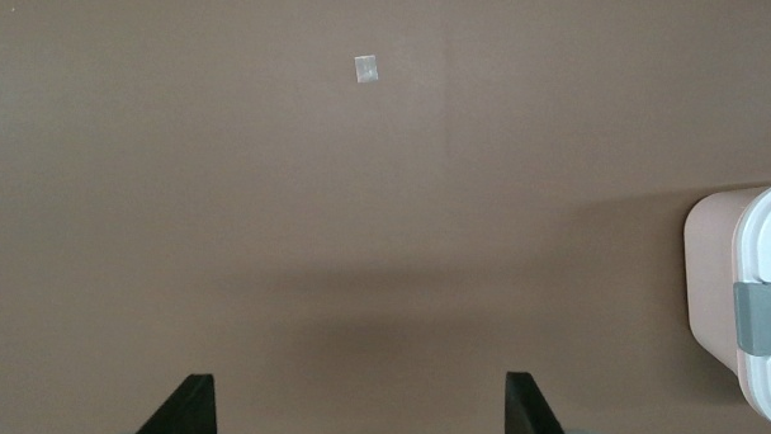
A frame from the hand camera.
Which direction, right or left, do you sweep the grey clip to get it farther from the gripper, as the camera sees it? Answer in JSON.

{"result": "right"}

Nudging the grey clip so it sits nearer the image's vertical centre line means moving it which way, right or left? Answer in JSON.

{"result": "left"}

